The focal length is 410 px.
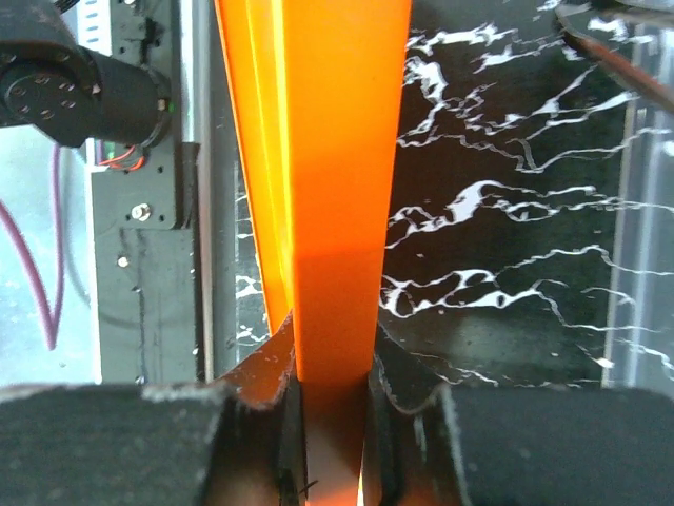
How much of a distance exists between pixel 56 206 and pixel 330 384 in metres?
0.427

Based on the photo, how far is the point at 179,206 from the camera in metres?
0.340

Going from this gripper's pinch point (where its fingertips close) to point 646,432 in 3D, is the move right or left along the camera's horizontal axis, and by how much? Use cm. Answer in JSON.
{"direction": "right", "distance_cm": 2.4}

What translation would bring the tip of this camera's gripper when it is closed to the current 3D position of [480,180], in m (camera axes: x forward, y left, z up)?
(0.103, -0.087, 0.066)

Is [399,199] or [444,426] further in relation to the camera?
[399,199]

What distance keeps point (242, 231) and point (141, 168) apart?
110 mm

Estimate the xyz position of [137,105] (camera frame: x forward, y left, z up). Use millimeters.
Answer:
(304, 152, 113)

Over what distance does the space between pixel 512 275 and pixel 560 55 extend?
0.418 ft

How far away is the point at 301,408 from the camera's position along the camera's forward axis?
80mm

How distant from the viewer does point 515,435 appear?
0.030 meters

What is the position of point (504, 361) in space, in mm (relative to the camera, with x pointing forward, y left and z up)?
(256, -102, -65)

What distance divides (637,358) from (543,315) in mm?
53

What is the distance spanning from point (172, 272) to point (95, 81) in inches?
6.15

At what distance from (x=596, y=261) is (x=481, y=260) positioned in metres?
0.062

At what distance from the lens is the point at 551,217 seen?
23.9 cm

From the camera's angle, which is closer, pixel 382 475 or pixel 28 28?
pixel 382 475

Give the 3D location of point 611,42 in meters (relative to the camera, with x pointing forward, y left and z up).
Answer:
(0.219, -0.145, 0.115)

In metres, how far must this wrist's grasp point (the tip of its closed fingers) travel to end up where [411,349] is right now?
0.146

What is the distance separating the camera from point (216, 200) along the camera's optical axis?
336 millimetres

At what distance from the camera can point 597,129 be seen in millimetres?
225

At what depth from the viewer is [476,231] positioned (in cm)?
25.6

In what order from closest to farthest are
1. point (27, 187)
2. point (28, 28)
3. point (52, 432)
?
1. point (52, 432)
2. point (28, 28)
3. point (27, 187)

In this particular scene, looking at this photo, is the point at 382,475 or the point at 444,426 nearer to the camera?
the point at 444,426

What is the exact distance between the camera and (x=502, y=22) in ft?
0.783

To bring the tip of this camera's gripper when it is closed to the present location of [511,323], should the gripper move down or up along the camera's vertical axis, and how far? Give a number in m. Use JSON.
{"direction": "down", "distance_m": 0.021}

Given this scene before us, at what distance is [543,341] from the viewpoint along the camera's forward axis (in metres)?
0.247

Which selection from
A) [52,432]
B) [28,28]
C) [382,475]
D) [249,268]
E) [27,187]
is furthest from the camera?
[27,187]
